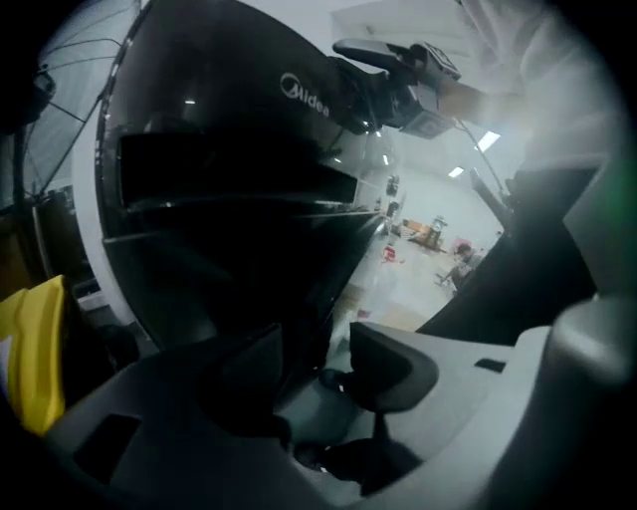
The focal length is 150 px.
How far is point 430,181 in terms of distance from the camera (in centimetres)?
436.9

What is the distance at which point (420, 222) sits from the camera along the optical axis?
16.702 feet

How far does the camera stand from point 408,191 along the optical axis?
16.442 ft

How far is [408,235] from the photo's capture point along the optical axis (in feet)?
17.947

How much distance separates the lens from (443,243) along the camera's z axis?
4.695 m

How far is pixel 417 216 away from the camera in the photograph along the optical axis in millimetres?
5108

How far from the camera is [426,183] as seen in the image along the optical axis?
14.715 feet
